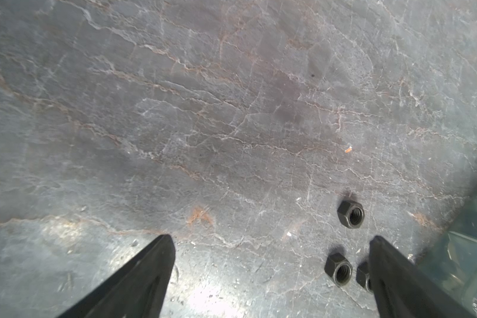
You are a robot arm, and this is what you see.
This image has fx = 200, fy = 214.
<question>how should the end effector move to reach the black nut at (362, 276), relative to itself
Use m. Roughly is fine. Use a full sentence.</question>
<answer>The hand-frame displacement from the fingertips to the black nut at (362, 276) is 0.09 m right, 0.11 m down and 0.05 m forward.</answer>
